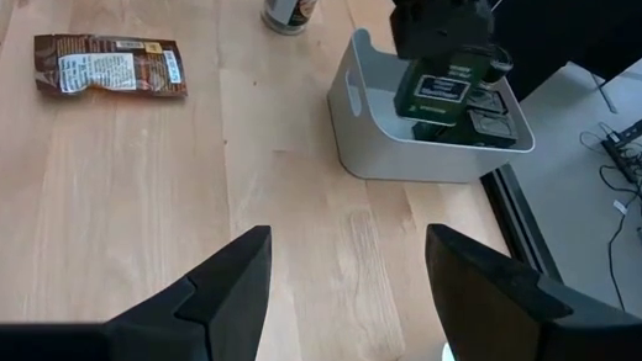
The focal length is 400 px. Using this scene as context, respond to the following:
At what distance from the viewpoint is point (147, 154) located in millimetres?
340

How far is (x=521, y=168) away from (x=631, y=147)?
0.968 meters

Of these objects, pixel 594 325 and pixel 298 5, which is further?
pixel 298 5

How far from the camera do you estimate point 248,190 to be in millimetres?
360

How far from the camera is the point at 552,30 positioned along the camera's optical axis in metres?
1.608

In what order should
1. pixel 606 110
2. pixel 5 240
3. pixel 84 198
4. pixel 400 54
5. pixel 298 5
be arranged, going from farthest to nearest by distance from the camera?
pixel 606 110
pixel 298 5
pixel 84 198
pixel 5 240
pixel 400 54

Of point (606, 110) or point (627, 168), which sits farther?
point (606, 110)

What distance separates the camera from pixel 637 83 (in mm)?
2897

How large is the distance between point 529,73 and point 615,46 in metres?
1.087

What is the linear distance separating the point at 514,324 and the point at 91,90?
381 millimetres

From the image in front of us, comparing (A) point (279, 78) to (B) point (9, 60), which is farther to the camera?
(A) point (279, 78)

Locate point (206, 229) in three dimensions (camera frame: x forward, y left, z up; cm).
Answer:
(32.8, 9.4, -4.1)

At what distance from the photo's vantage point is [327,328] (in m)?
0.327

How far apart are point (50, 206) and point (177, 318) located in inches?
11.66

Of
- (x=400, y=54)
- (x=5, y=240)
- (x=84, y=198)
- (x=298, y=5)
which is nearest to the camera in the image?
(x=400, y=54)

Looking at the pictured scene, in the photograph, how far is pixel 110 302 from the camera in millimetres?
278

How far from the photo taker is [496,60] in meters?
0.413

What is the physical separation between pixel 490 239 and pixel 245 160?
27.7cm

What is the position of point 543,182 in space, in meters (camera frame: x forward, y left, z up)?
(1.946, -1.074, -0.012)

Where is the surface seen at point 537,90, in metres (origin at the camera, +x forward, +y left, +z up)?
(2.343, -1.264, 0.527)

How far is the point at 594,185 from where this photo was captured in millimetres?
2080

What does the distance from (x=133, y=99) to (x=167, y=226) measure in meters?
0.129

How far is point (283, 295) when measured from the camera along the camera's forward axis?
0.327 m
